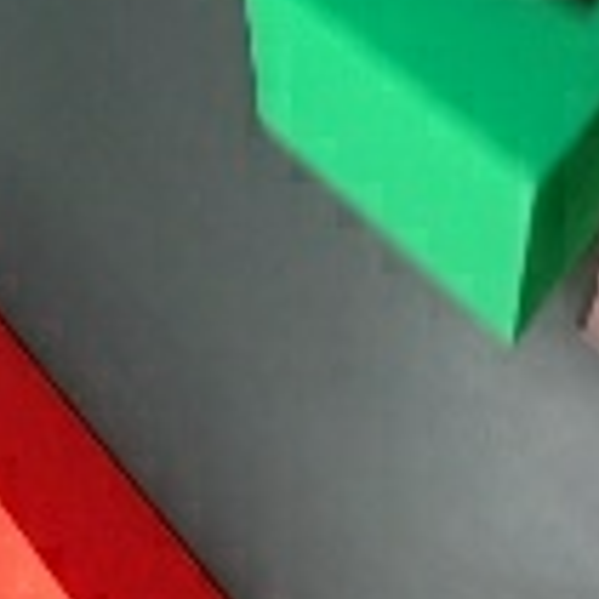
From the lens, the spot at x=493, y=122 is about 13.0 centimeters away.
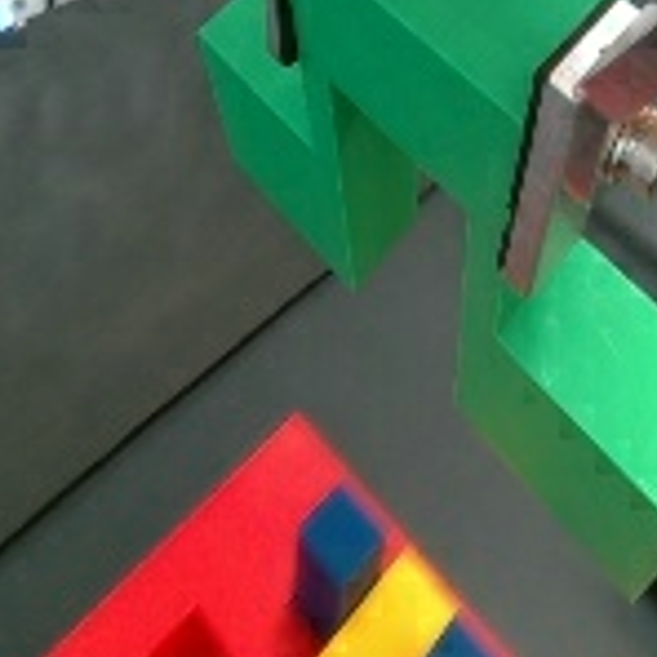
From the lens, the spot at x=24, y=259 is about 42.6 centimeters away.
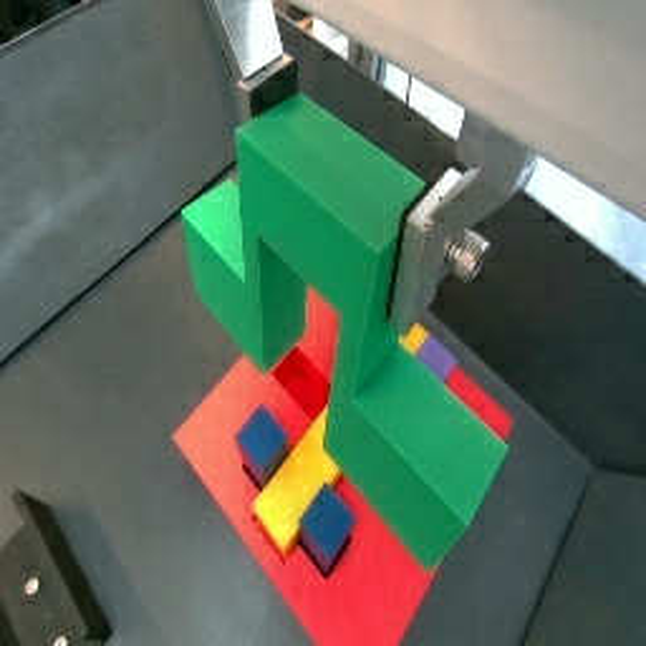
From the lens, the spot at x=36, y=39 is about 45.2 centimeters away.
